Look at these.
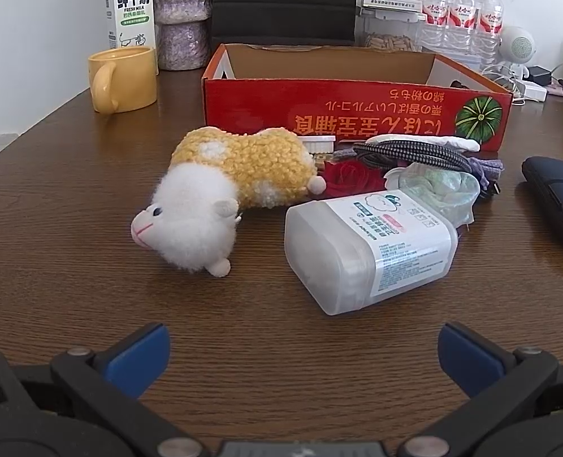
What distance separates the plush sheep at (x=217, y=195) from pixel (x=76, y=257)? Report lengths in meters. My estimate is 0.113m.
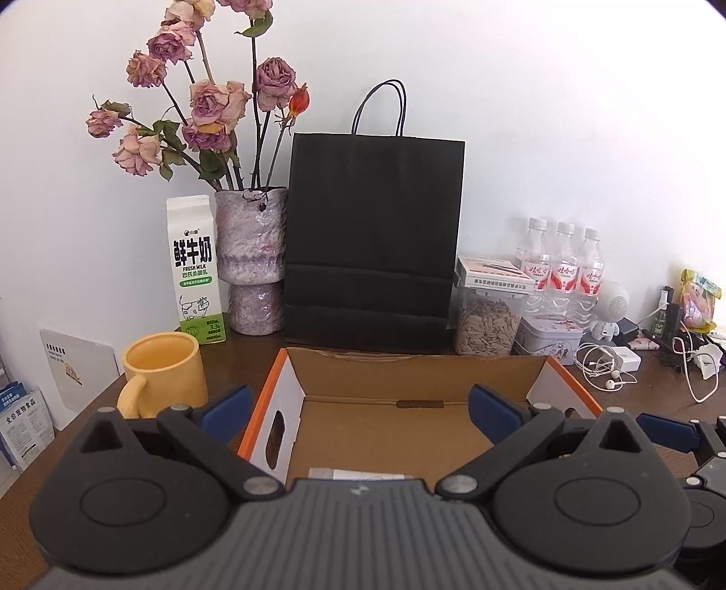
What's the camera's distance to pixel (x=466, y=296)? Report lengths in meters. Approximately 0.488m.
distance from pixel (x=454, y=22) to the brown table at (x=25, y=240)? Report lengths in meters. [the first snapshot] ~0.802m
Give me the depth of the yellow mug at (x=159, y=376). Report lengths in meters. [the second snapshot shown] The depth is 0.296m.
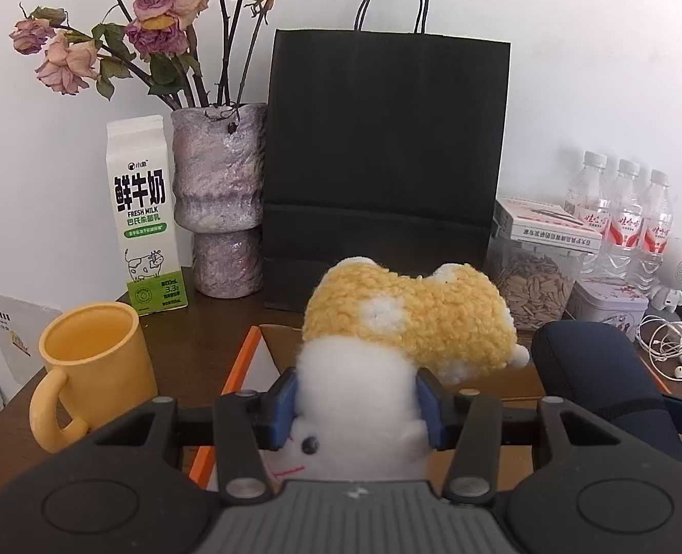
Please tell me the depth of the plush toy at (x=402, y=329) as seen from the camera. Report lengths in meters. Maybe 0.151m.
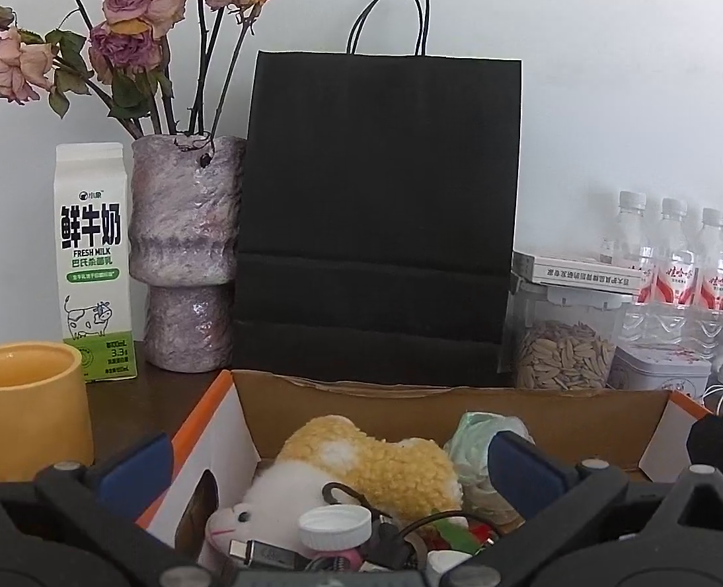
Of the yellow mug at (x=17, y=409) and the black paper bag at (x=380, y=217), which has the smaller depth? The yellow mug sits closer.
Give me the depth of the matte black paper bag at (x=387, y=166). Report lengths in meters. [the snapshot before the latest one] I'd estimate 0.386m.
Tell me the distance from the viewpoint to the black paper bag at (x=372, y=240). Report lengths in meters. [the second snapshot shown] 0.484m.
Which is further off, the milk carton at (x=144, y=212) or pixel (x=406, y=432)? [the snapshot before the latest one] The milk carton at (x=144, y=212) is the farther one.
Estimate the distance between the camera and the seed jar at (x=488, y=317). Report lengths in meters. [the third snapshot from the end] Close to 0.497m.
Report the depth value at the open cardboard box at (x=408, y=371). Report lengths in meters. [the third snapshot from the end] It's about 0.381m away.
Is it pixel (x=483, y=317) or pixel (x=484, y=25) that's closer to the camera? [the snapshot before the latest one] Pixel (x=483, y=317) is closest.
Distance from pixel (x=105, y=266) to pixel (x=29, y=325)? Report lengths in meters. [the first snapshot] Roughly 0.066m.
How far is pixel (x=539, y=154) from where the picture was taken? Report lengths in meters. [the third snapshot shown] That's 0.451m.
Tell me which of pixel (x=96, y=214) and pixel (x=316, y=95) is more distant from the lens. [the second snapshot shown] Pixel (x=96, y=214), I'd say.
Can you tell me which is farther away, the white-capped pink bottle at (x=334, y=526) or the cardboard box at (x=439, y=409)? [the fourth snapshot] the cardboard box
